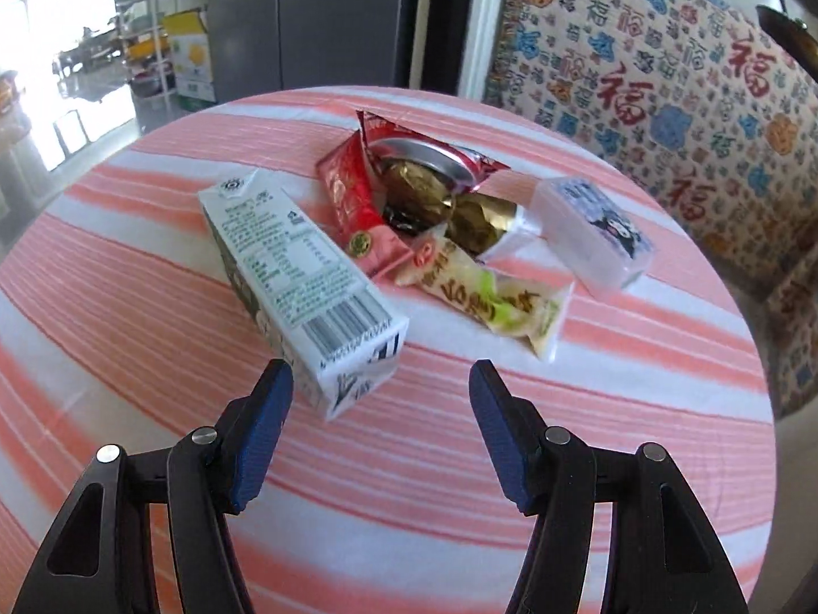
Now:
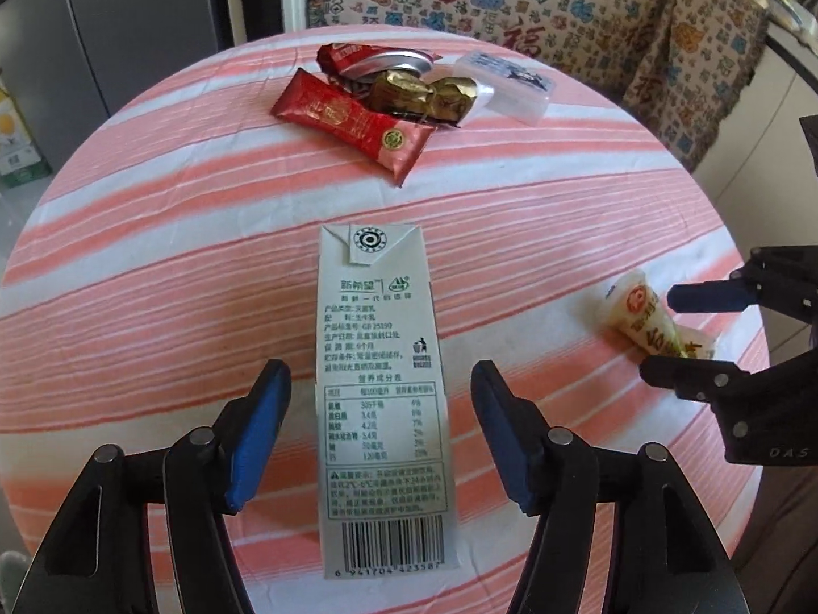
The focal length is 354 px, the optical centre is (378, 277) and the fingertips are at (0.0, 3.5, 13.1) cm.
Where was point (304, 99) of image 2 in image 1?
[335, 162]
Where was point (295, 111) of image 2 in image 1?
[327, 171]
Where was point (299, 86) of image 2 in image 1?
[345, 146]
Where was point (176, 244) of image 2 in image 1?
[149, 242]
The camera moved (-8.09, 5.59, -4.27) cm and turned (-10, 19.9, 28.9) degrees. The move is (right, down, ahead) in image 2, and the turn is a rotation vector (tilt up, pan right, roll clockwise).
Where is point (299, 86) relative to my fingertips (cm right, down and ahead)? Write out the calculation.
In image 1: (345, 146)
Lens distortion: significant, but it mostly cancels in the depth
Corrected for the turn = (345, 146) rotated by (10, -19.9, -28.9) degrees = (113, 124)
Disparity in x = 113 - 299 = -186 px
Pixels from centre = 113 - 378 = -265 px
Depth = (focal length × move right - pixels from centre × move ahead) / disparity = (354 × (-8.09) - (-265) × (-4.27)) / (-186) = (-2863.86 - 1131.55) / (-186) = -3995.41 / (-186) = 21.5 cm
Right of the camera ≈ -5.4 cm
Down from the camera ≈ -13.2 cm
Offset = (right, down, depth) - fingertips = (-5.4, -13.2, 21.5) - (0.0, 3.5, 13.1) = (-5.4, -16.7, 8.4) cm
Between the fingers? no
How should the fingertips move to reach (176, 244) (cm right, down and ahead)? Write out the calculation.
In image 1: (149, 242)
Lens distortion: too large to triangulate
Depth by eye ≈ 17.1 cm
Right of the camera ≈ -11.1 cm
Down from the camera ≈ -1.8 cm
Offset = (right, down, depth) - fingertips = (-11.1, -1.8, 17.1) - (0.0, 3.5, 13.1) = (-11.1, -5.3, 4.0) cm
Between the fingers? no
